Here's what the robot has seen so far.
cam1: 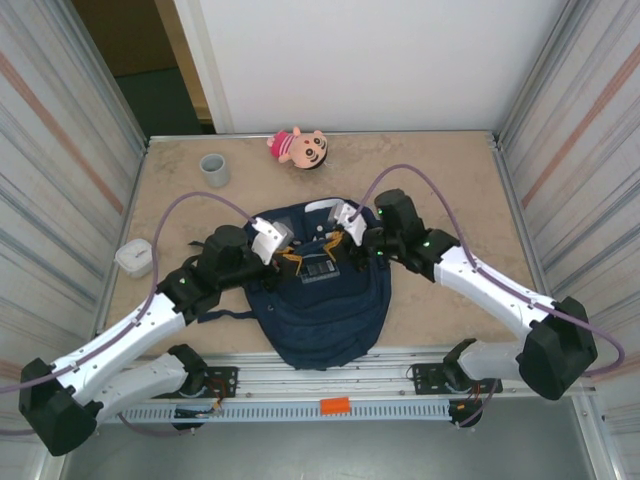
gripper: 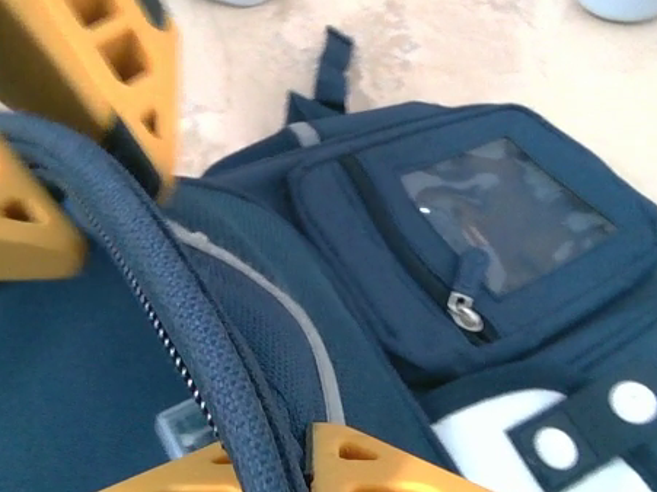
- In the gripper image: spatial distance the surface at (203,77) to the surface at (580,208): 317 mm
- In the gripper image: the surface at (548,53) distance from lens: 458 mm
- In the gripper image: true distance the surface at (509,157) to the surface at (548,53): 197 mm
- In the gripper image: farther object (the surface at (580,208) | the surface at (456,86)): The surface at (456,86)
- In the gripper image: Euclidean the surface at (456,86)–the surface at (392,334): 269 mm
